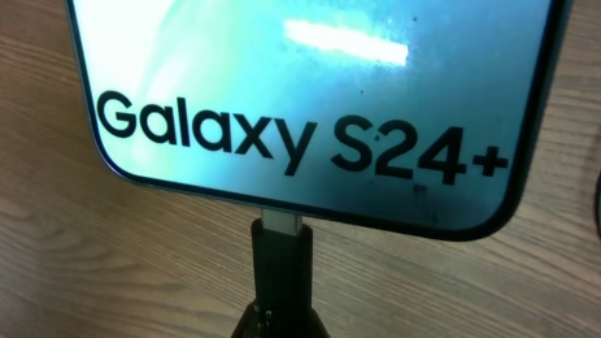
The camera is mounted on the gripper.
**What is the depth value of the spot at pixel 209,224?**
Approximately 37.0 cm.

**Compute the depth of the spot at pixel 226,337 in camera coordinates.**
Approximately 35.4 cm.

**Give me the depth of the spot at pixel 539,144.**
Approximately 31.8 cm.

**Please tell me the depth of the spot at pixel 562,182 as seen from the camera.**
Approximately 31.1 cm.

